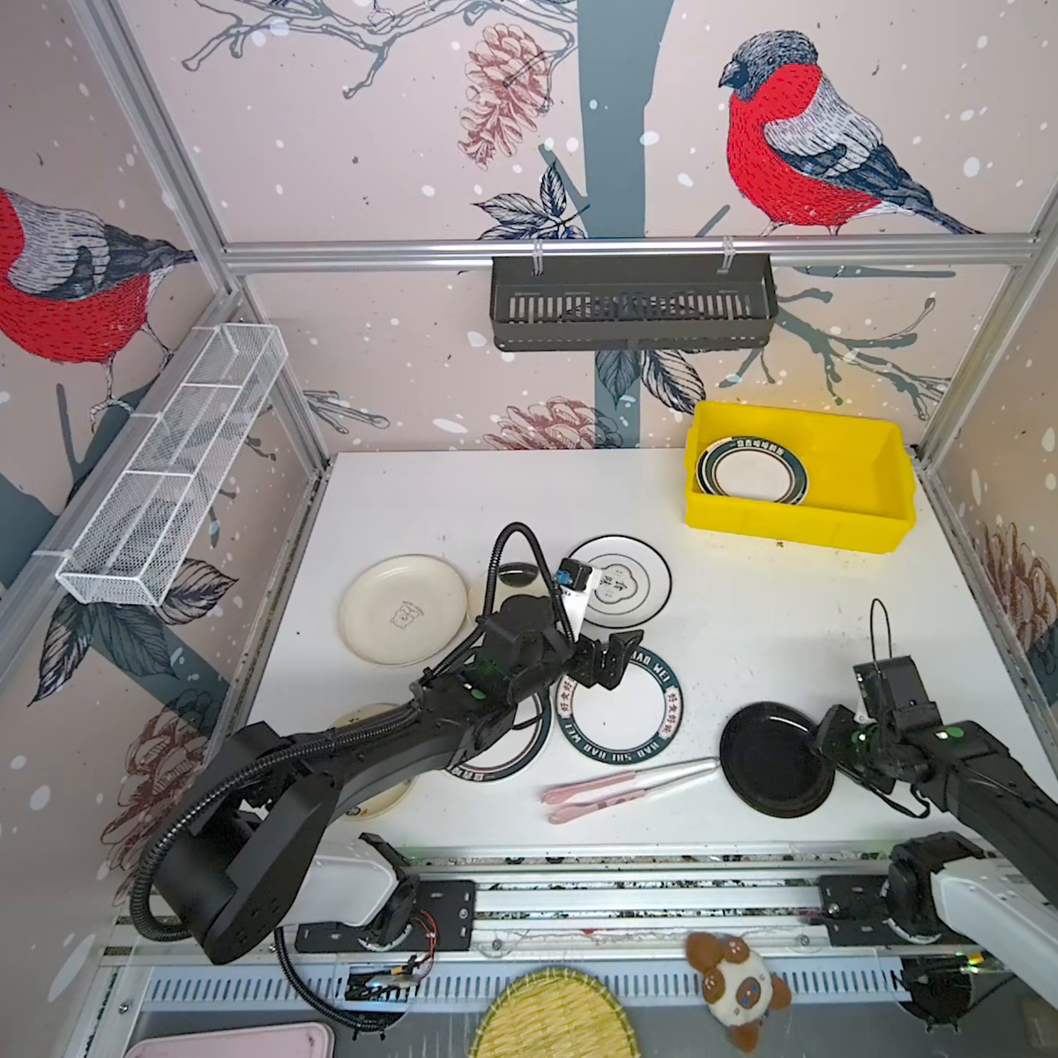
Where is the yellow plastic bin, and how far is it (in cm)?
(861, 495), 117.5 cm
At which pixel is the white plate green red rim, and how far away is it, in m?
(751, 469), 1.206 m
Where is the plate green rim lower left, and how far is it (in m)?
(508, 753), 0.861 m
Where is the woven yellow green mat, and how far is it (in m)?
(544, 1002), 0.681 m
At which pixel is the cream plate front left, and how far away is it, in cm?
(386, 800), 81.8 cm
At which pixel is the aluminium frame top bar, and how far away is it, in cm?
(531, 253), 93.6 cm
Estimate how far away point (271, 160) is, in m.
0.886
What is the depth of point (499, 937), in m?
0.731
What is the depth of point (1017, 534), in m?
1.022
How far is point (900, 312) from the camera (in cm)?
107.4
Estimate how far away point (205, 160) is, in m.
0.874
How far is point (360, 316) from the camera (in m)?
1.077
